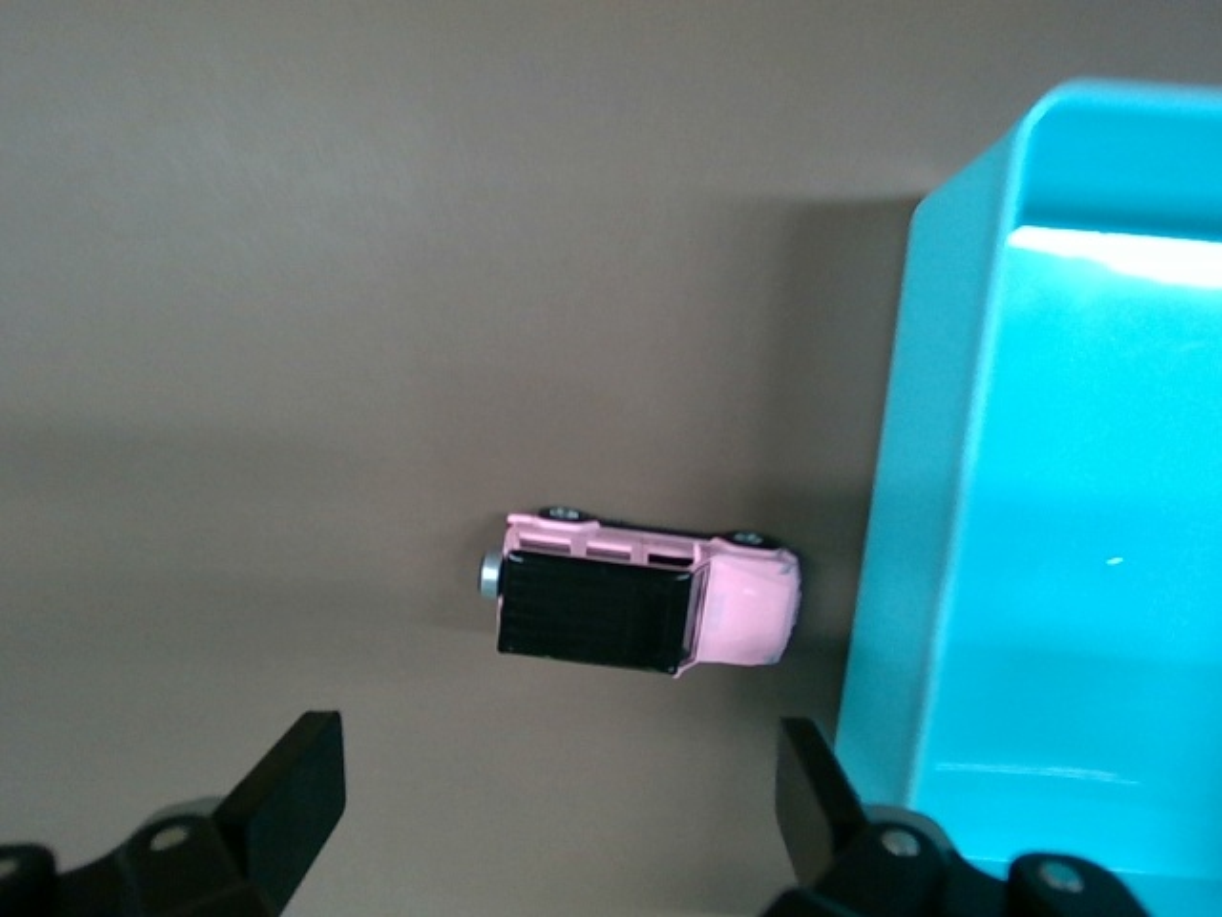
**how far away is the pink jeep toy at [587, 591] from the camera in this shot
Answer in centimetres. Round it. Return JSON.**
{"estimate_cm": 28}

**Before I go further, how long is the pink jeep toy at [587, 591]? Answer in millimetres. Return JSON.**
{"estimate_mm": 130}

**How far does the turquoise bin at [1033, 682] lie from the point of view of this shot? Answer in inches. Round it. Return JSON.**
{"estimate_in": 13}

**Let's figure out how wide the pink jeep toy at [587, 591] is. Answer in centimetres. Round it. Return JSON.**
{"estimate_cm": 5}

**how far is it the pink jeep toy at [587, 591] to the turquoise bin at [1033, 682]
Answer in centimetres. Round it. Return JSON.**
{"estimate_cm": 21}

